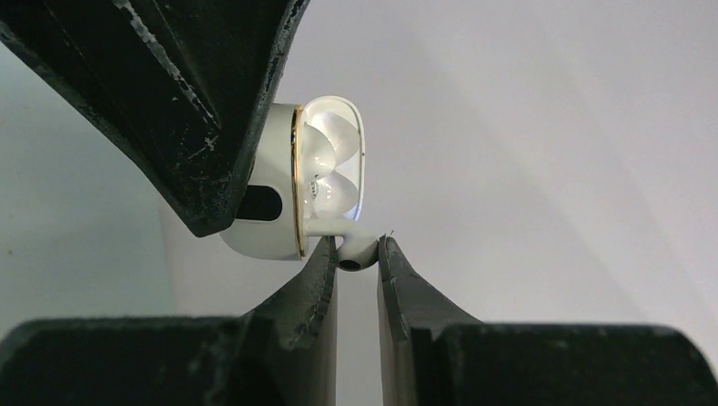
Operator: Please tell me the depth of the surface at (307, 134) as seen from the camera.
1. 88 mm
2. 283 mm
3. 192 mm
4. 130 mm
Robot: 4. 130 mm
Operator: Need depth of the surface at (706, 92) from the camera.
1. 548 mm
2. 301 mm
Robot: 1. 548 mm
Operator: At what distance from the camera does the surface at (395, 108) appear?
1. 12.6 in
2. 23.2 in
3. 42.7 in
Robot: 2. 23.2 in
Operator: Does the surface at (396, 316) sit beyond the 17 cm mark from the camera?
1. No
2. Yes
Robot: 1. No
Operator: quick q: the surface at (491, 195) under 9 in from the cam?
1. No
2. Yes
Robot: 1. No
